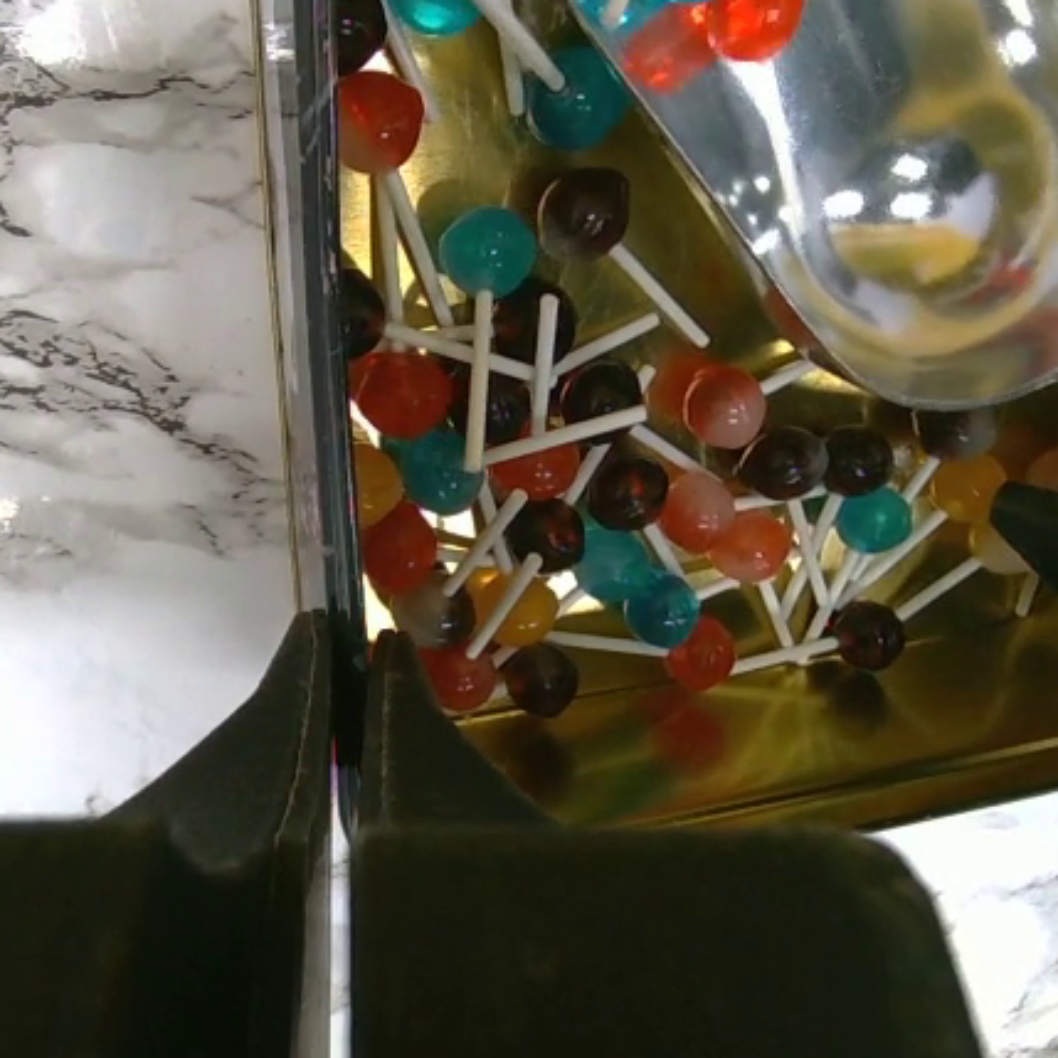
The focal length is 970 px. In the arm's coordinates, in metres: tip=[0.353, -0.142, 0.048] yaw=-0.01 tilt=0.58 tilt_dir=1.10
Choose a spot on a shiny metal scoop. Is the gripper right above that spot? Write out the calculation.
Shiny metal scoop: at (945, 173)
Spot straight below the gripper: (334, 582)
Offset right in the image ≈ 0.079 m
Offset up in the image ≈ 0.070 m
Image right, in the arm's axes = (cos(yaw), sin(yaw)) = (cos(-0.01), sin(-0.01)) = (1.000, -0.010)
Image up, in the arm's axes = (-sin(yaw), cos(yaw)) = (0.010, 1.000)
Move = offset right × image right + offset up × image up = 0.079 × (1.000, -0.010) + 0.070 × (0.010, 1.000) = (0.080, 0.069) m
Goal = tip + move = (0.353, -0.142) + (0.080, 0.069) = (0.433, -0.073) m
Distance to move = √(0.080² + 0.069²) = 0.106 m
Lined up (within 0.02 m)? 0.106 ≥ 0.02, so no
